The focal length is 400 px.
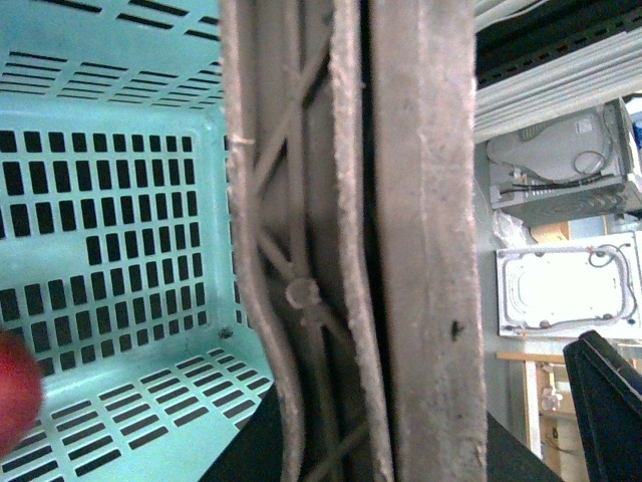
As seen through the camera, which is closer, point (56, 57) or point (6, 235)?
point (56, 57)

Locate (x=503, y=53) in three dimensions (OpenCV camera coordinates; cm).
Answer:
(29.9, -31.5, 65.2)

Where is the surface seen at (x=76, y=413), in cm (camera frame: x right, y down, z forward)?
(-17.2, 11.8, 27.8)

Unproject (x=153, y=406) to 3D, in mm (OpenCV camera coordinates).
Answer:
(-121, 116, 287)

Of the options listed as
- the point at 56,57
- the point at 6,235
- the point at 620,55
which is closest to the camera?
the point at 56,57

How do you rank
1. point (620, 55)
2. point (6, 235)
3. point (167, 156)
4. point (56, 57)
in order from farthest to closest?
point (620, 55) → point (167, 156) → point (6, 235) → point (56, 57)

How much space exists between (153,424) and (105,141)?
201 mm

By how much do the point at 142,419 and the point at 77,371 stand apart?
0.07 m

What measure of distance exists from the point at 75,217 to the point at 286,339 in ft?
0.86

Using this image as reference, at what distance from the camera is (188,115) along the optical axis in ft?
1.04

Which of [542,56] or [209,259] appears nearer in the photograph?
[209,259]

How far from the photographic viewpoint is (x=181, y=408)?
28.5 cm

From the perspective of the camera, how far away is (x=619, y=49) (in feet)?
2.01

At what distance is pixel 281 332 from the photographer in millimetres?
82

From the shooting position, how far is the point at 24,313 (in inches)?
10.45

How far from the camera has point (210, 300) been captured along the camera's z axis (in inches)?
14.34

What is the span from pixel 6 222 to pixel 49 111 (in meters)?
0.08

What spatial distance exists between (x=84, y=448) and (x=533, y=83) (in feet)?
2.62

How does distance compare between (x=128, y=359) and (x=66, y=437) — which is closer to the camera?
(x=66, y=437)

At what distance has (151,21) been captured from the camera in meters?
0.17

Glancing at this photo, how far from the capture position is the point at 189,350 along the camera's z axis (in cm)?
35.2

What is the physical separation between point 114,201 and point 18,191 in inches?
2.29

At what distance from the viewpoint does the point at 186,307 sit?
34.9 cm
